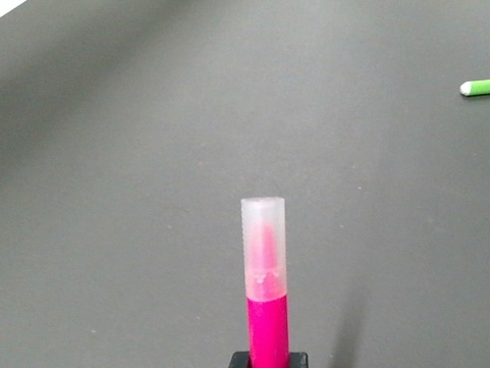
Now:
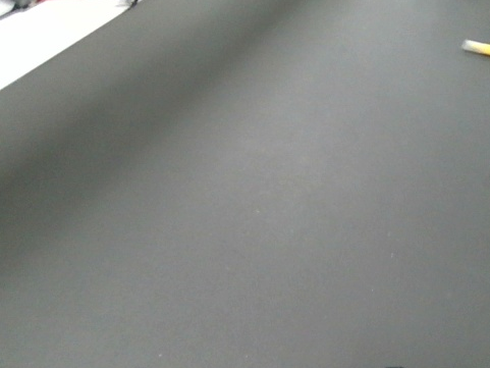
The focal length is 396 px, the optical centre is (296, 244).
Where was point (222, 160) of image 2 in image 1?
[157, 118]
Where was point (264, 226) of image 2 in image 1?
[209, 178]
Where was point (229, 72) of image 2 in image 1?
[159, 33]
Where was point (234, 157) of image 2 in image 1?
[171, 113]
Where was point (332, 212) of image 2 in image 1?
[286, 153]
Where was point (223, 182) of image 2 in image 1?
[160, 140]
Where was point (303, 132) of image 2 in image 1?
[246, 79]
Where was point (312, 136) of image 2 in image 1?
[256, 81]
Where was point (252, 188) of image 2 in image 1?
[192, 141]
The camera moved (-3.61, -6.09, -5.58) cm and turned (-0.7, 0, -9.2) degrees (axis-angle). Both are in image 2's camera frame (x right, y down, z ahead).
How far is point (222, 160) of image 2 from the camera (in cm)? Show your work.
Same point in image 1: (157, 118)
Lens distortion: small
Corrected for the turn = (157, 118) rotated by (0.7, 0, 9.2) degrees = (179, 92)
Shift in y = 92 - 160 = -68 px
Pixels from centre = 92 - 244 = -152 px
Depth = (focal length * move down - pixels from centre * move ahead) / shift = (396 * (-6.09) - (-152) * (-5.58)) / (-68) = (-2411.64 - 848.16) / (-68) = -3259.8 / (-68) = 47.9 cm
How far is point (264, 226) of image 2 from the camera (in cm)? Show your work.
Same point in image 1: (209, 178)
Lens distortion: small
Corrected for the turn = (209, 178) rotated by (0.7, 0, 9.2) degrees = (221, 160)
Shift in y = 160 - 226 = -66 px
Pixels from centre = 160 - 244 = -84 px
Depth = (focal length * move down - pixels from centre * move ahead) / shift = (396 * (-6.09) - (-84) * (-5.58)) / (-66) = (-2411.64 - 468.72) / (-66) = -2880.36 / (-66) = 43.6 cm
